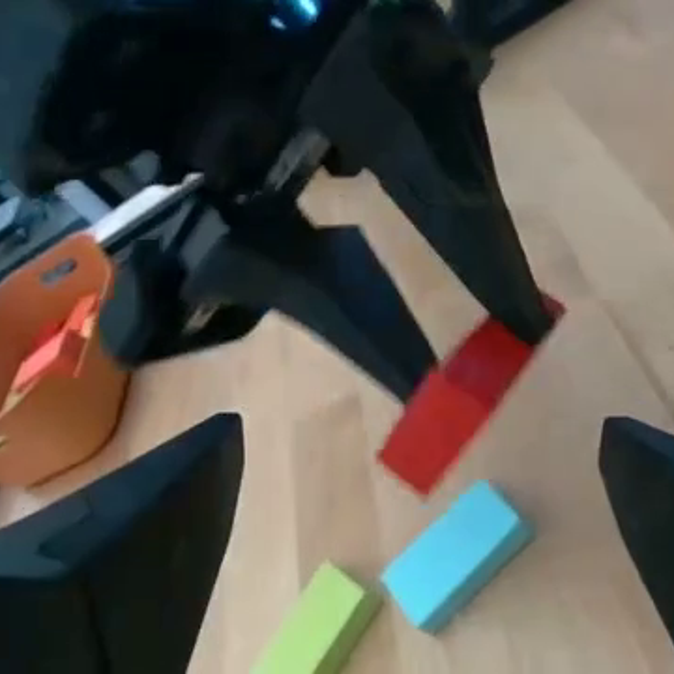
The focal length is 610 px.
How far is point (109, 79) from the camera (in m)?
0.133
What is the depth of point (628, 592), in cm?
21.8
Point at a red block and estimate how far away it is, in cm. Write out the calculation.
Location: (454, 403)
Opposite edges: (399, 478), (507, 330)
Span in the image = sqrt((507 - 399)**2 + (478 - 330)**2) = 183 px
Actual span ~ 4.4 cm
Depth = focal length * actual span / span in the image = 610 * 4.4 / 183 = 14.7 cm
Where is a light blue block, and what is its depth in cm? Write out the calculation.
Location: (470, 542)
Opposite edges: (402, 609), (508, 506)
Span in the image = sqrt((508 - 402)**2 + (609 - 506)**2) = 148 px
Actual span ~ 6.0 cm
Depth = focal length * actual span / span in the image = 610 * 6.0 / 148 = 24.7 cm
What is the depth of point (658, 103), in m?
0.358
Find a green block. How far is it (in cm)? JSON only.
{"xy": [313, 644], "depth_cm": 25.6}
